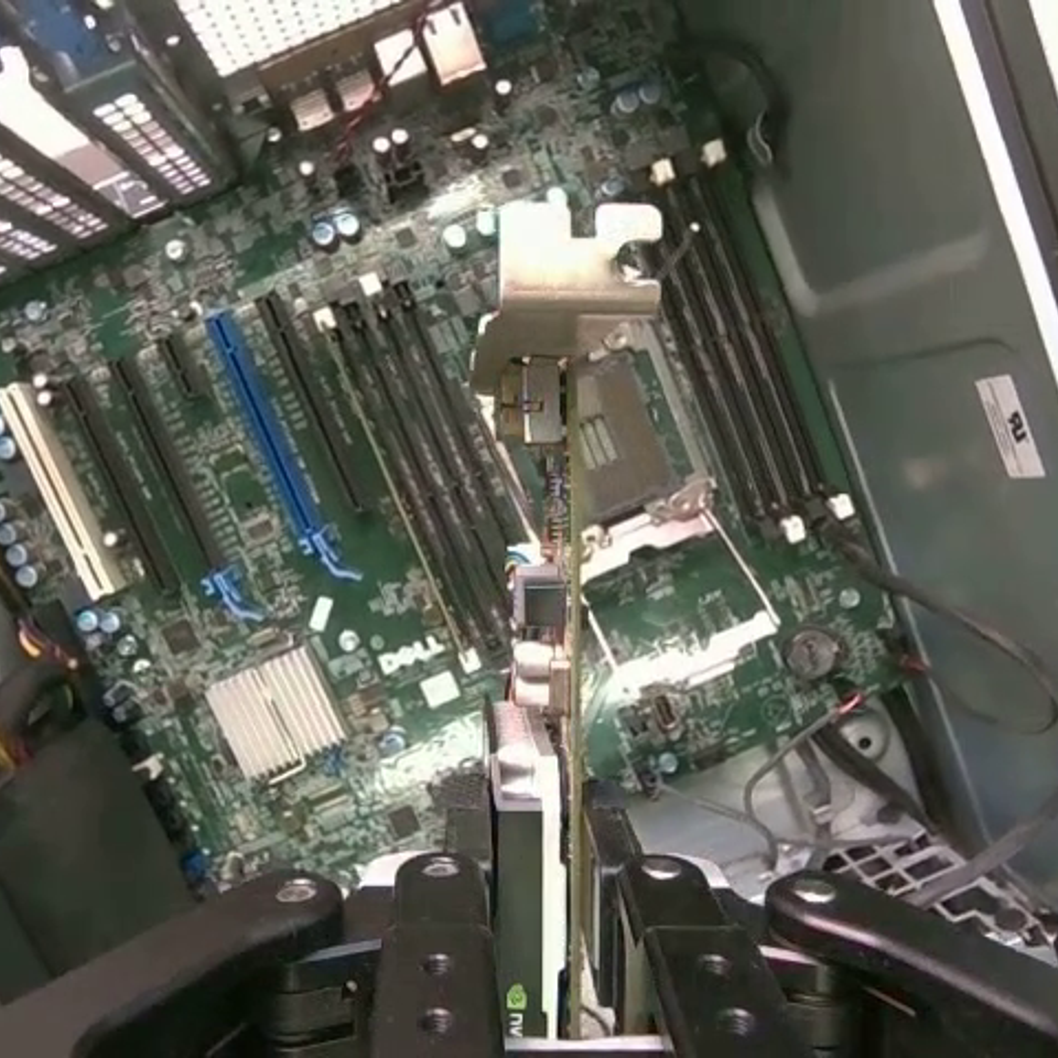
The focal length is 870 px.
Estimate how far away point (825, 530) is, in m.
0.333
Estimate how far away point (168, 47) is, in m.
0.254
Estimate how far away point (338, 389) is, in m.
0.338
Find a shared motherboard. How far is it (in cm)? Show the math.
Position in the image: (245, 461)
Opposite edges: (64, 607), (794, 332)
Size in the image = √((794 − 64)² + (607 − 332)²) = 780 px
True size ≈ 30.9 cm
Distance = focal length × true size / size in the image = 870 × 30.9 / 780 = 34.5 cm
